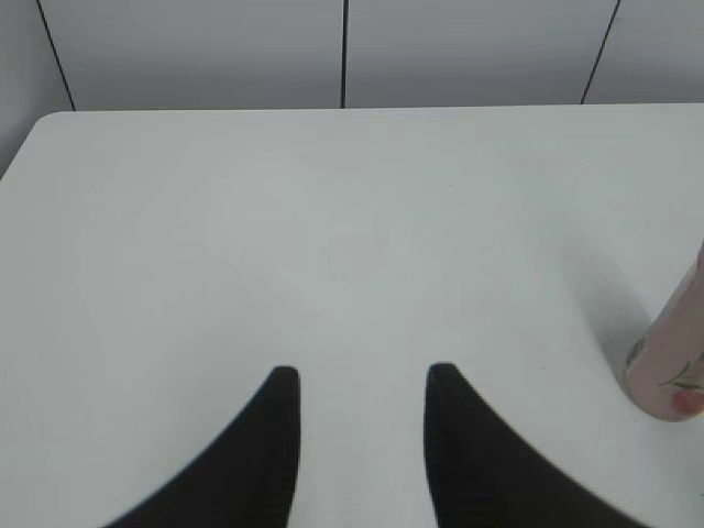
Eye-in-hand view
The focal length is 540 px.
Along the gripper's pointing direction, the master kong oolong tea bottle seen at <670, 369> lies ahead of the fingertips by 23.2 cm.
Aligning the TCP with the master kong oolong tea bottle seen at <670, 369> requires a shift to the right.
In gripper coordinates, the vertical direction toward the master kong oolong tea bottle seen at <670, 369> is down.
